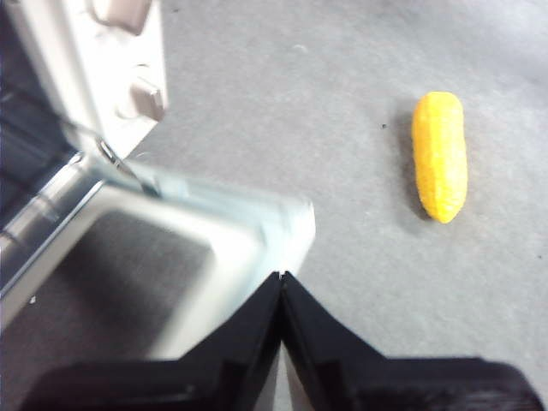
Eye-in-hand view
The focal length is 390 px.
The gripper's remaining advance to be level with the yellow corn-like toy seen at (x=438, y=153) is 23.0 centimeters.
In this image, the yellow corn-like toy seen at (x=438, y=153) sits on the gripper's right.
